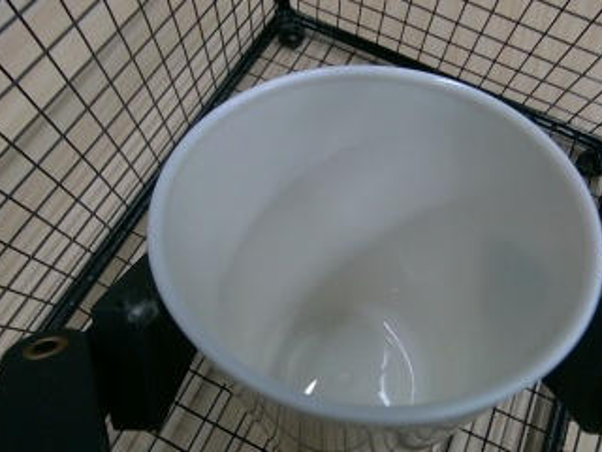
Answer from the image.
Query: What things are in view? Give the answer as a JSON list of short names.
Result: ["white cup", "black wire basket", "black gripper fingers", "wood-grain surface"]
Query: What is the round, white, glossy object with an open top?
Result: A white cup or mug
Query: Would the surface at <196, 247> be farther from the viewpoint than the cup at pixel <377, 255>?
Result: No.
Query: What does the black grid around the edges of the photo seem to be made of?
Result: It seems to be made of black-coated metal wire.
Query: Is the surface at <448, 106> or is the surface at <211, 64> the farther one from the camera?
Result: The surface at <211, 64>.
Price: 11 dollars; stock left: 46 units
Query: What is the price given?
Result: 11 dollars
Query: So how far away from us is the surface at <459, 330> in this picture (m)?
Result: 0.093 m.
